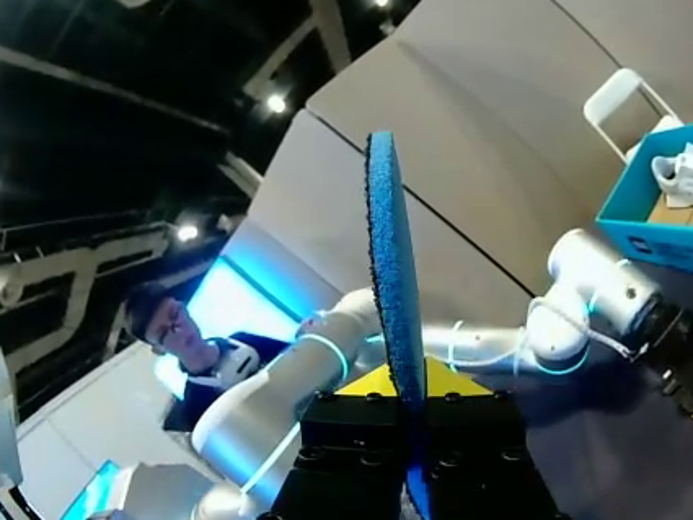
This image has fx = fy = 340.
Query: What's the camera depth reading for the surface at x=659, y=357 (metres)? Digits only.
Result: 0.30
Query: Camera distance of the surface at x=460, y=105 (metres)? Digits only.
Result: 1.66
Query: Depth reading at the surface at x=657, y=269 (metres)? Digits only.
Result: 0.50
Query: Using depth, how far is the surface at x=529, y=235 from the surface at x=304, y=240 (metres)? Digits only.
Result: 1.27
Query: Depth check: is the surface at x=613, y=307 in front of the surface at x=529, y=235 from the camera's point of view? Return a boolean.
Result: True
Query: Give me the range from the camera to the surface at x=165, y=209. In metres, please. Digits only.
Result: 4.47
